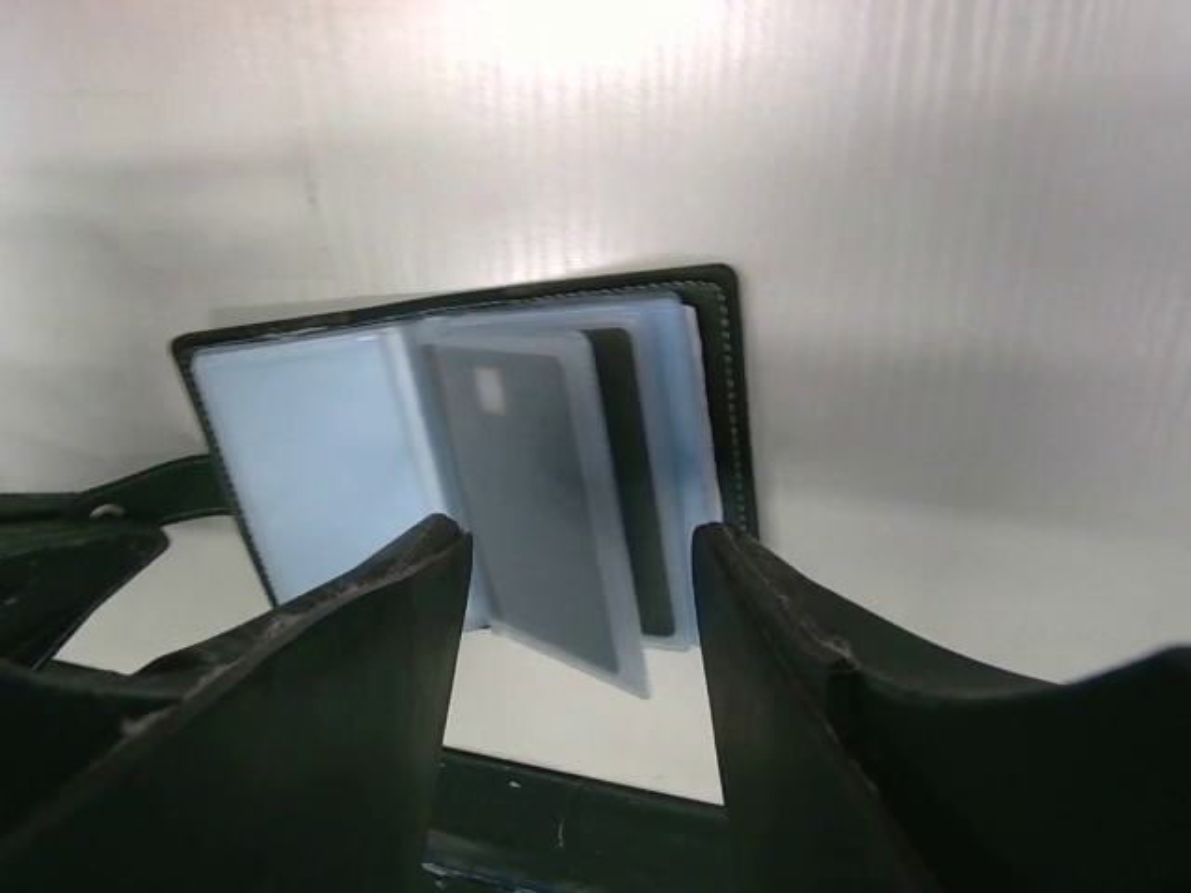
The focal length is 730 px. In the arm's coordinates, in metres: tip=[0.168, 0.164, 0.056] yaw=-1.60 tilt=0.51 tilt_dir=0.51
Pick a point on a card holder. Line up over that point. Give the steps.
Card holder: at (568, 417)
Where the gripper would land: (619, 458)
Gap right in the picture ≈ -0.013 m
Gap up in the picture ≈ 0.010 m
Picture right, in the arm's axes = (cos(yaw), sin(yaw)) = (cos(-1.60), sin(-1.60)) = (-0.029, -1.000)
Picture up, in the arm's axes = (-sin(yaw), cos(yaw)) = (1.000, -0.029)
Move = gap right * picture right + gap up * picture up = -0.013 * (-0.029, -1.000) + 0.010 * (1.000, -0.029) = (0.010, 0.013) m
Goal = tip + move = (0.168, 0.164) + (0.010, 0.013) = (0.178, 0.177) m
Distance to move = sqrt(0.010^2 + 0.013^2) = 0.016 m
Lined up to begin with (within 0.02 m)? 0.016 < 0.02, so yes
